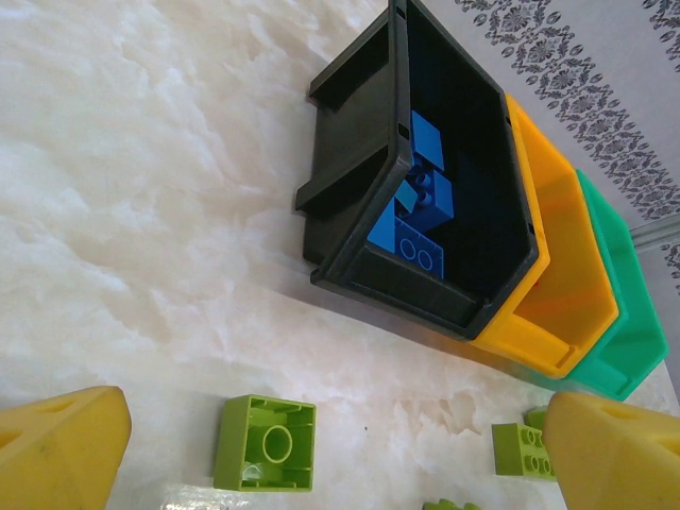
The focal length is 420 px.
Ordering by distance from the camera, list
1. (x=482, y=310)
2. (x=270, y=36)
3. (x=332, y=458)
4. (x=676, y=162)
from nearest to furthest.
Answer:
1. (x=332, y=458)
2. (x=482, y=310)
3. (x=270, y=36)
4. (x=676, y=162)

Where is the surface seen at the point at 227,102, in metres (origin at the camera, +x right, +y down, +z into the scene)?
(-0.058, -0.085, 0.228)

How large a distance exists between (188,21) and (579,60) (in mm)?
493

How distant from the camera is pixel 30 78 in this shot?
163mm

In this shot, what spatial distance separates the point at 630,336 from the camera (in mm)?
388

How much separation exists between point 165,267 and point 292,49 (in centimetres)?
18.9

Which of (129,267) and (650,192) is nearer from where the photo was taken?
(129,267)

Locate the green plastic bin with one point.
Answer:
(627, 308)

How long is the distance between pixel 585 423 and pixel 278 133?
0.700ft

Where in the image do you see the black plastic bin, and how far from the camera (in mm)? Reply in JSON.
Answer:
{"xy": [356, 214], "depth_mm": 182}

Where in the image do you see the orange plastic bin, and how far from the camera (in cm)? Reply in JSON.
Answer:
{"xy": [557, 255], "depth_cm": 34.4}

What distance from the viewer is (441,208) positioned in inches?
10.78

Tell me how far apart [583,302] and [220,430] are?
0.927 feet

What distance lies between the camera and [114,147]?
0.578 ft

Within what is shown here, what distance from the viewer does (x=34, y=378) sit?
13.2 cm

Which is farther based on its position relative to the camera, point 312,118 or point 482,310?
point 312,118

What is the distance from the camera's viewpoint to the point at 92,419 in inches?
3.21

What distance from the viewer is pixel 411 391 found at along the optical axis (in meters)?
0.246

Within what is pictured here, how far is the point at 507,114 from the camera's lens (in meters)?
0.290

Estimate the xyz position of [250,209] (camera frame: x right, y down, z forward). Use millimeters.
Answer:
(-42, -25, 213)
